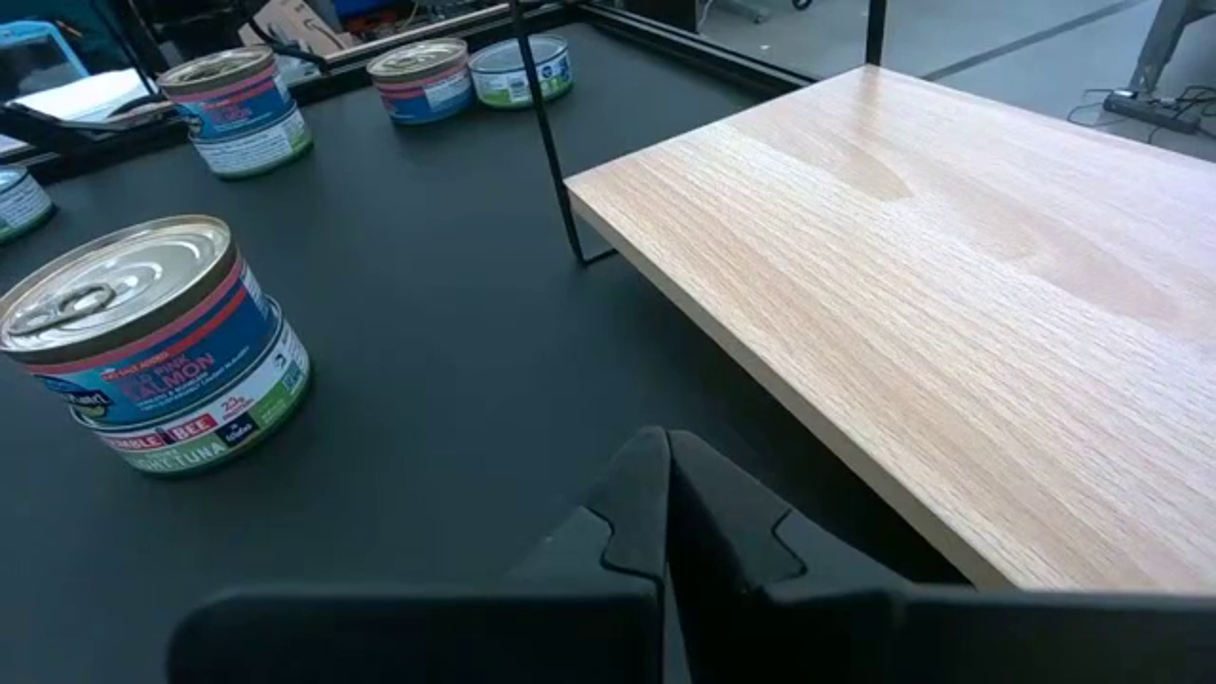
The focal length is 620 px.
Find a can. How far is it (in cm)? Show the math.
Pixel: (420, 75)
Edge pixels: (380, 93), (467, 71)
Size in pixels = sqrt((467 - 380)^2 + (93 - 71)^2) = 90 px
Physical size: about 7.4 cm
Depth = focal length * physical size / size in pixels = 620 * 7.4 / 90 = 51.0 cm
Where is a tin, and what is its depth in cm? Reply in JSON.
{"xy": [27, 208], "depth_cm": 46.8}
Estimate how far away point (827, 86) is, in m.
0.338
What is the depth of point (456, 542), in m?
0.210
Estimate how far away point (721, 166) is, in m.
0.287
